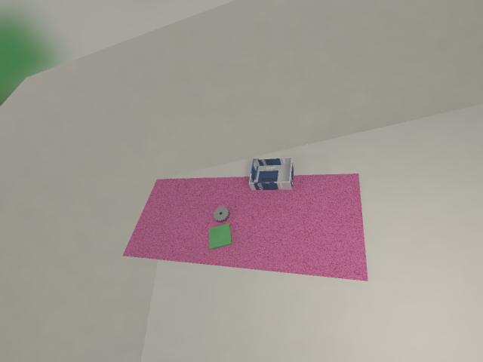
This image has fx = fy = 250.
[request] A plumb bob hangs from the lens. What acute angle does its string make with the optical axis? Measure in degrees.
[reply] 40
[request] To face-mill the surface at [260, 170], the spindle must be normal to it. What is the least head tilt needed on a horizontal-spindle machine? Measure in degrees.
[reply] 88
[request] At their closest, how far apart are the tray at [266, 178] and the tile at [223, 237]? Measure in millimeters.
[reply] 102
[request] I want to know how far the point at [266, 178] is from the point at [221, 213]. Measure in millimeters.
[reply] 143
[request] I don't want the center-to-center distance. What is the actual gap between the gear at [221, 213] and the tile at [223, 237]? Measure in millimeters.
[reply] 10
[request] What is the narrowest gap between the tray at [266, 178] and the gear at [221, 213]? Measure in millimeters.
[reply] 75
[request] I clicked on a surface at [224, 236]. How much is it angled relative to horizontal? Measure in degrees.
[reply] 0
